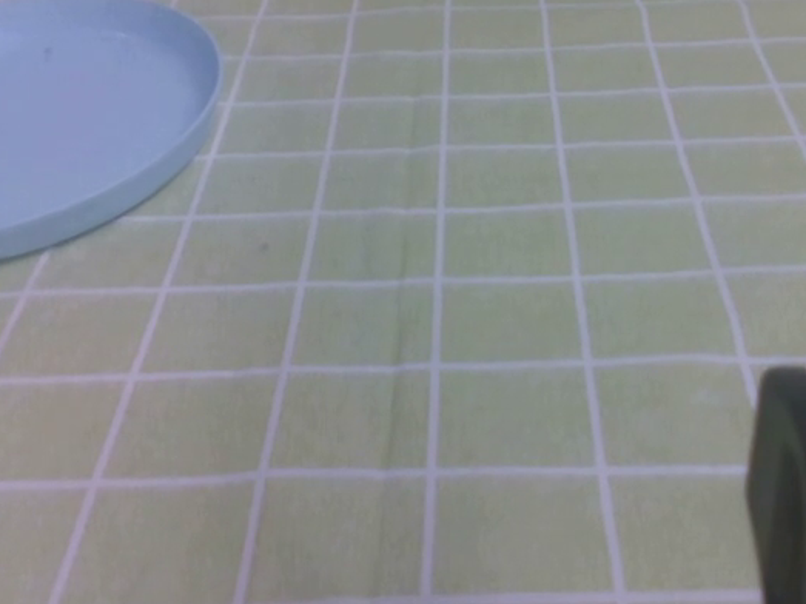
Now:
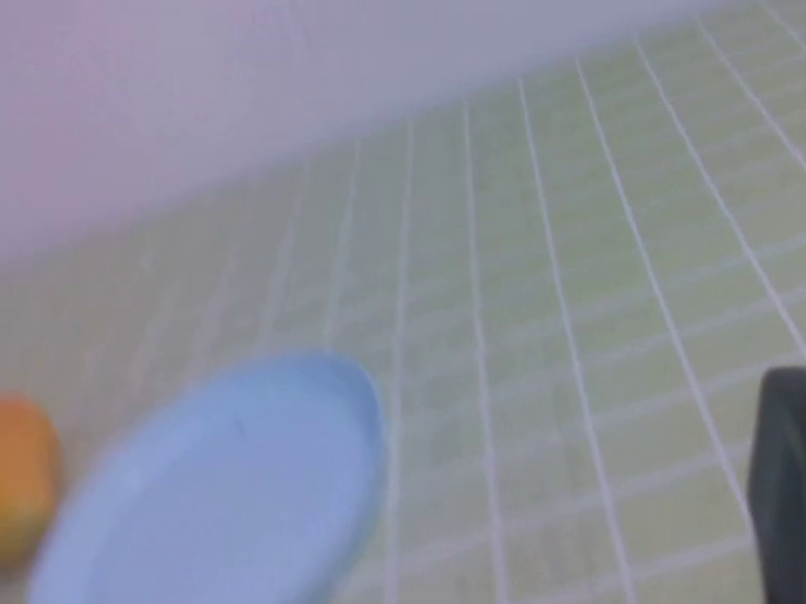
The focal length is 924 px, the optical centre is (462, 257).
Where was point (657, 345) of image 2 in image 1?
[532, 129]
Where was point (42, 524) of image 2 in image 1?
out of view
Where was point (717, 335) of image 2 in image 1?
[595, 132]
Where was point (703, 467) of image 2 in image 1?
[550, 251]
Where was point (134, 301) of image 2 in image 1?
out of view
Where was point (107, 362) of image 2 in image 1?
out of view
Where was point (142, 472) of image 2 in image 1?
out of view
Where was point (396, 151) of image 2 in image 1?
out of view
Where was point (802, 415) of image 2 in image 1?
on the gripper
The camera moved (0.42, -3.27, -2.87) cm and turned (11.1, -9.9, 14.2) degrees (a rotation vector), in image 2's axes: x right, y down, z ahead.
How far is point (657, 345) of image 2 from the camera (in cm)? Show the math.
In image 1: (532, 129)
Lens distortion: small
Without the rotation = (532, 129) rotated by (-11.1, 9.9, -14.2) degrees = (681, 273)
Shift in y = 273 - 345 = -72 px
Pixels from centre = 273 - 257 = 16 px
Depth = (focal length · move down - pixels from centre · move ahead) / shift = (924 · (-3.27) - 16 · (-2.87)) / (-72) = (-3021.48 - (-45.92)) / (-72) = -2975.56 / (-72) = 41.3 cm
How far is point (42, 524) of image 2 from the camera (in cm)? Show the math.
In image 1: out of view, so can't triangulate
Depth by eye ≈ 44.3 cm
